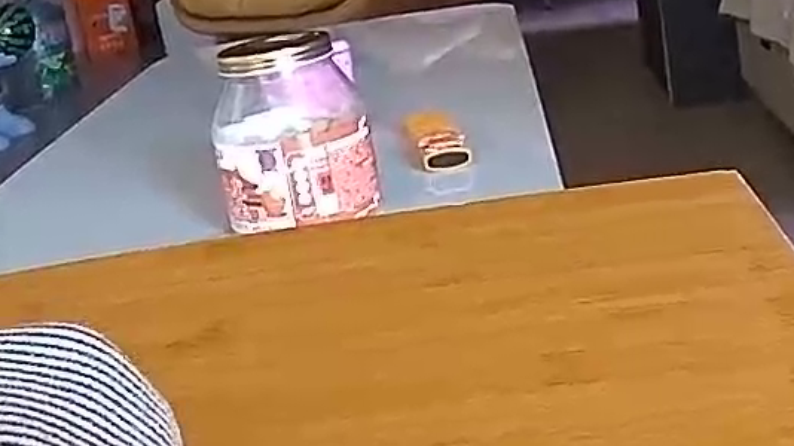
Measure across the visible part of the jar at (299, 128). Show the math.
Physical size ~ 11.6 cm
Edges: (215, 140), (368, 119)
Apparent size = sqrt((368 - 215)**2 + (140 - 119)**2) = 154 px
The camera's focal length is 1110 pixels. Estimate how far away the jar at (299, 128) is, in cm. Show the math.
Depth = focal length * physical size / apparent size = 1110 * 11.6 / 154 = 83.6 cm
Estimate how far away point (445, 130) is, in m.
0.976
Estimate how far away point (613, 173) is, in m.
2.083
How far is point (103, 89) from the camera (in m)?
4.087
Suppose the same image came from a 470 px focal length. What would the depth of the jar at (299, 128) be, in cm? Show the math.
Depth = focal length * physical size / apparent size = 470 * 11.6 / 154 = 35.4 cm
